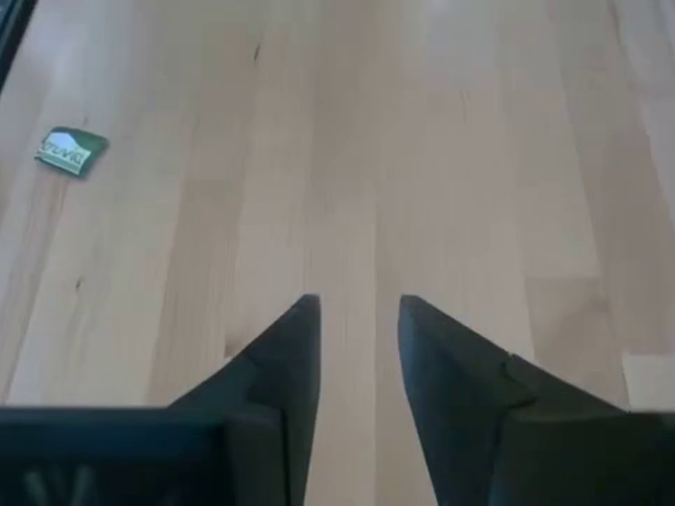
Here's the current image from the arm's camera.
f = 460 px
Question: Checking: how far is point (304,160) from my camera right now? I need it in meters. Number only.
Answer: 0.336

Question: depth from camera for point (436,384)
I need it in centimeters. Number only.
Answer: 8.2

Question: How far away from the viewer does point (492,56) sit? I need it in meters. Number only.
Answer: 0.364

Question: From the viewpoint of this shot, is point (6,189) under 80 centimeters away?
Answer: yes

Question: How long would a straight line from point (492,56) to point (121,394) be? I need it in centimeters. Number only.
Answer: 36.3

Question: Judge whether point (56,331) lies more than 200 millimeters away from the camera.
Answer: yes

